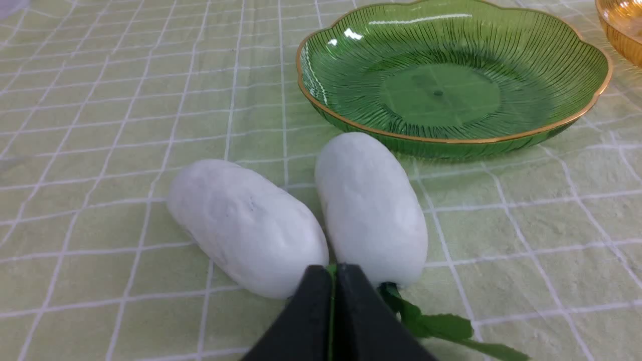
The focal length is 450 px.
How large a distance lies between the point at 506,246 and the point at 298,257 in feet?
0.436

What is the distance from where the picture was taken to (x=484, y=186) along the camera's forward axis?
1.025 feet

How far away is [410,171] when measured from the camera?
33.1 centimetres

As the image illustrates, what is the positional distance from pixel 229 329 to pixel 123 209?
0.442 ft

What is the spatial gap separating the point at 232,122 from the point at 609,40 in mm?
358

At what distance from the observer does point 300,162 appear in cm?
34.9

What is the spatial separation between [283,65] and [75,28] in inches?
12.09

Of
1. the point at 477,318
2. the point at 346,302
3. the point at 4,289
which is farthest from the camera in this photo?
the point at 4,289

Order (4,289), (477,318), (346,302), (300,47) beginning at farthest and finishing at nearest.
(300,47)
(4,289)
(477,318)
(346,302)

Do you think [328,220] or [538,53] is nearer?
[328,220]

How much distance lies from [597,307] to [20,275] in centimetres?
33.8

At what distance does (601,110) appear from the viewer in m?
0.370

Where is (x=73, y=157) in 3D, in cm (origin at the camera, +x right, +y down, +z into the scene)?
(-20.6, -2.4, 37.6)

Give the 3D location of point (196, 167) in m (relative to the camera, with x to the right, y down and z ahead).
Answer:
(-0.078, -0.012, 0.279)

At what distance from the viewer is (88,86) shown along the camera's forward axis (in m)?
0.465

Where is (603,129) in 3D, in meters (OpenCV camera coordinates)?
(0.214, -0.044, 0.349)

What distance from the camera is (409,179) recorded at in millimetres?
324

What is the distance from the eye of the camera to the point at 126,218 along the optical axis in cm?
31.6

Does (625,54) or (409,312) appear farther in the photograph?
(625,54)

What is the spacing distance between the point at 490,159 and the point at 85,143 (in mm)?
332

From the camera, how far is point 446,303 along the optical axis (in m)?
0.249

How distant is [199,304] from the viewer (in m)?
0.260

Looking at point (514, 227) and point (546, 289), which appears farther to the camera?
point (514, 227)
